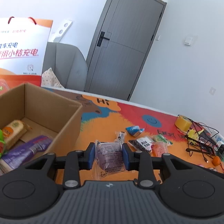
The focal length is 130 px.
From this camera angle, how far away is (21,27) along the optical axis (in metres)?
0.24

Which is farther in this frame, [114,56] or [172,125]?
[114,56]

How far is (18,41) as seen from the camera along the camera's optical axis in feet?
0.85

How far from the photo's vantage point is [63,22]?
1359 millimetres

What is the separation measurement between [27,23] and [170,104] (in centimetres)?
129.2

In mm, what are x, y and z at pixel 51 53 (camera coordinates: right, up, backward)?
(-419, 417, -758)

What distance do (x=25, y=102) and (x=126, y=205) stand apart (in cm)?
30.7

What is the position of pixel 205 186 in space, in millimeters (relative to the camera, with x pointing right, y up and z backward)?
(51, -39, -46)

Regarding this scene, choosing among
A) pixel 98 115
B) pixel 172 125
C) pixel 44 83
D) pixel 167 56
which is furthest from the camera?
pixel 167 56

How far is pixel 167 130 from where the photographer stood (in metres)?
0.49

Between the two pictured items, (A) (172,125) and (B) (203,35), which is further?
(B) (203,35)

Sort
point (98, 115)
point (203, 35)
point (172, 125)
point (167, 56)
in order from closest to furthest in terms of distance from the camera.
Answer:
1. point (98, 115)
2. point (172, 125)
3. point (203, 35)
4. point (167, 56)

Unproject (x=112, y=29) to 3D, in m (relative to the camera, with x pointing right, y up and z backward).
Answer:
(0.020, 1.187, -1.563)

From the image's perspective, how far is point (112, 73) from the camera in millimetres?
1928

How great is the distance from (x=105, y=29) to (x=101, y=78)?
76.4 centimetres

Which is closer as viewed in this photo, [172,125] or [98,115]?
[98,115]

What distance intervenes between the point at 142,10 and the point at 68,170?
7.017 ft

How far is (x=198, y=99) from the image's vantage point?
0.87 meters

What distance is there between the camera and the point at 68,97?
0.46m

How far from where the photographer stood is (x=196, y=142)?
1.565 ft

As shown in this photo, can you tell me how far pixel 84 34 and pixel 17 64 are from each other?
5.127 ft

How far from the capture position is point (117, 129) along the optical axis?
38.9cm

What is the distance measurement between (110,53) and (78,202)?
1937 mm
